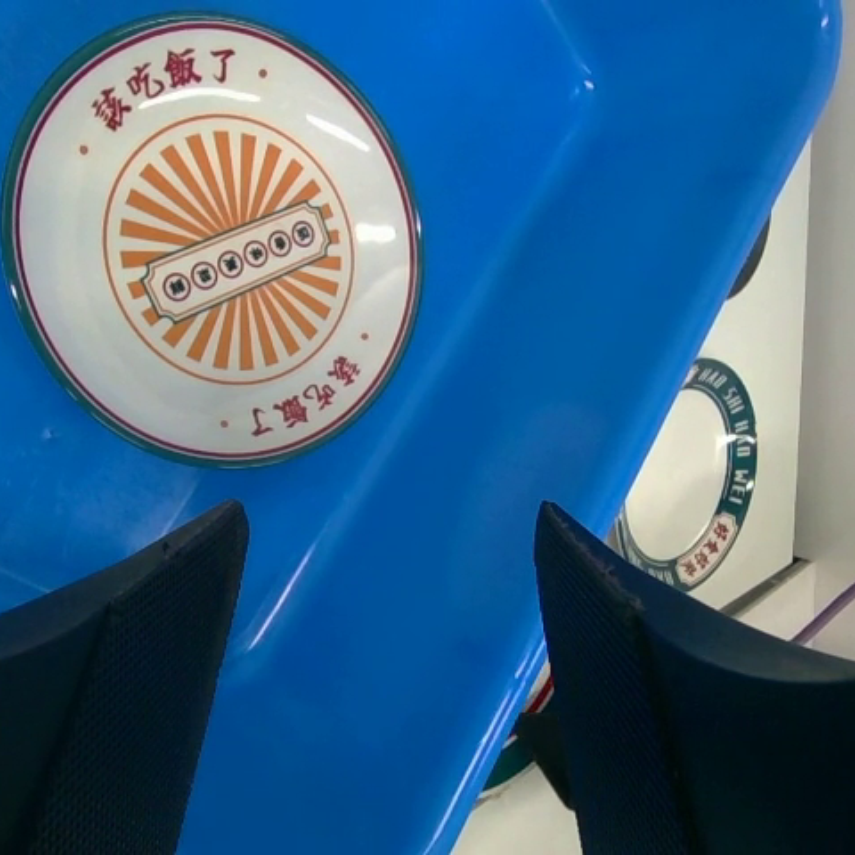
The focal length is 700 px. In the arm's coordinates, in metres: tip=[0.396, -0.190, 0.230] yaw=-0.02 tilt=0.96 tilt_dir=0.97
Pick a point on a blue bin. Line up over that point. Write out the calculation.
Blue bin: pixel (599, 150)
Where the gripper would land: (130, 426)
Offset right in the picture ≈ 0.276 m
Offset up in the picture ≈ 0.155 m
Picture right, in the arm's axes = (cos(yaw), sin(yaw)) = (cos(-0.02), sin(-0.02)) = (1.000, -0.020)
Picture up, in the arm's axes = (-sin(yaw), cos(yaw)) = (0.020, 1.000)
Move = offset right × picture right + offset up × picture up = 0.276 × (1.000, -0.020) + 0.155 × (0.020, 1.000) = (0.279, 0.149) m
Goal = tip + move = (0.396, -0.190) + (0.279, 0.149) = (0.675, -0.041) m
Length of the move = √(0.279² + 0.149²) = 0.316 m
Already lined up (within 0.02 m)? 0.316 ≥ 0.02, so no
